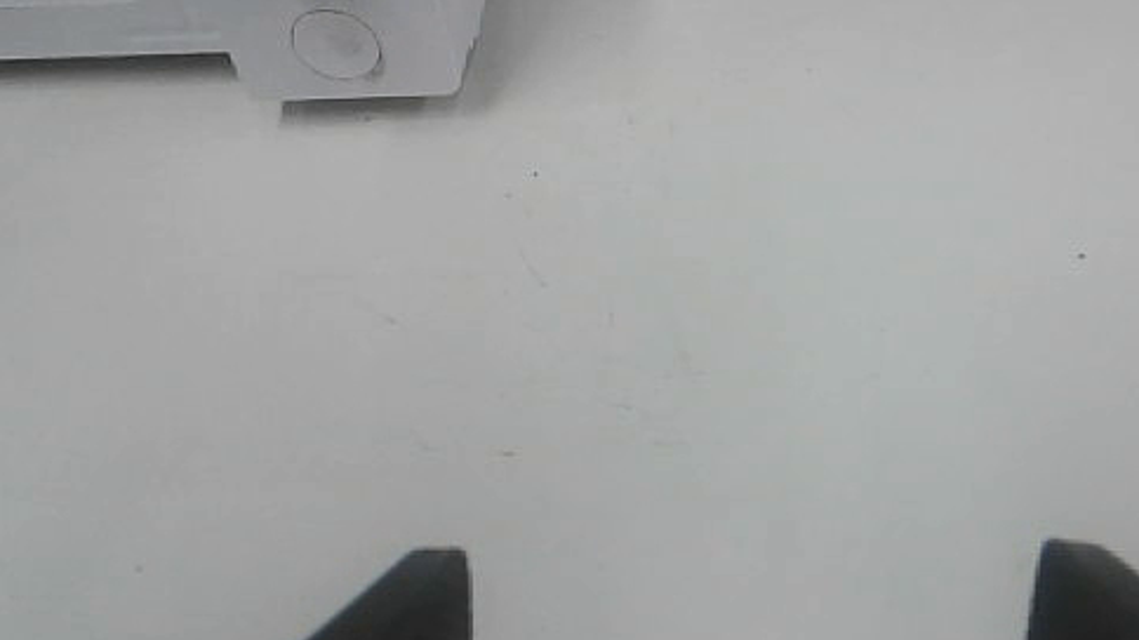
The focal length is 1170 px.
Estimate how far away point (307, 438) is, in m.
0.42
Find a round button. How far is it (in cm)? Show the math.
Position in the image: (337, 45)
Opposite edges: (292, 44), (380, 44)
Span in pixels = 380 - 292 = 88 px
True span ≈ 3.6 cm
Depth = focal length * true span / span in pixels = 1170 * 3.6 / 88 = 47.9 cm
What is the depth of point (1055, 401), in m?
0.43
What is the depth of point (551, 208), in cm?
49.4
